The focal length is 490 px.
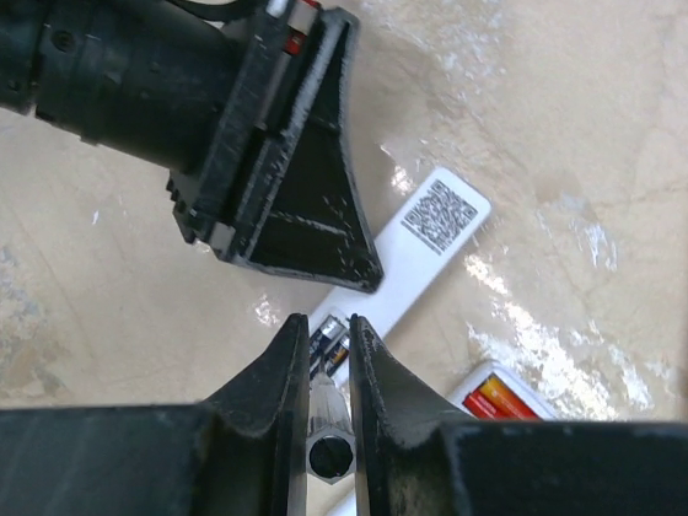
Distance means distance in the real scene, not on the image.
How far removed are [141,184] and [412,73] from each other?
16.9 cm

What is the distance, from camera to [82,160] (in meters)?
0.29

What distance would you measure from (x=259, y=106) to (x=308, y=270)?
0.242 ft

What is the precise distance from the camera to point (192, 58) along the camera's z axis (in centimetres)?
15.9

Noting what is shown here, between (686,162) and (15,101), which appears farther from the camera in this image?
(686,162)

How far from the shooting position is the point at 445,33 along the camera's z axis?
26.3 cm

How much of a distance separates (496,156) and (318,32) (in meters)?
0.13

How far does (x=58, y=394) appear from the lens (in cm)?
28.7

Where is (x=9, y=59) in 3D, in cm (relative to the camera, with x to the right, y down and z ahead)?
(-9.9, -5.9, 14.1)

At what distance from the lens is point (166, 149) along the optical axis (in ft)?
0.56

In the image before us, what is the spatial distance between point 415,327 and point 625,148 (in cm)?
13.9

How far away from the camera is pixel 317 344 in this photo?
9.57 inches

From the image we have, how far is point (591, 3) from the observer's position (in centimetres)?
25.2

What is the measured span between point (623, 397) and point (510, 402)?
0.188 ft

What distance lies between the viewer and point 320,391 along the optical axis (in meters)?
0.14

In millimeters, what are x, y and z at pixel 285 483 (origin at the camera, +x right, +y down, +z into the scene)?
(-8, 32, 67)

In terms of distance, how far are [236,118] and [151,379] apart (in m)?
0.18

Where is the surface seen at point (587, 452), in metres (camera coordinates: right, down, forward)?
(0.016, 0.013, 0.032)

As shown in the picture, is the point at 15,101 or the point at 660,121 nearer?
the point at 15,101

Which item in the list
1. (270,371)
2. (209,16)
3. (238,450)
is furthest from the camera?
(209,16)

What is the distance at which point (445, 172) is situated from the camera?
236mm

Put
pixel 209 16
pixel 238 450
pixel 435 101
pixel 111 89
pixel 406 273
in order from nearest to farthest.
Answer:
1. pixel 238 450
2. pixel 111 89
3. pixel 209 16
4. pixel 406 273
5. pixel 435 101

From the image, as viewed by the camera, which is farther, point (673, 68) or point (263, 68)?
point (673, 68)
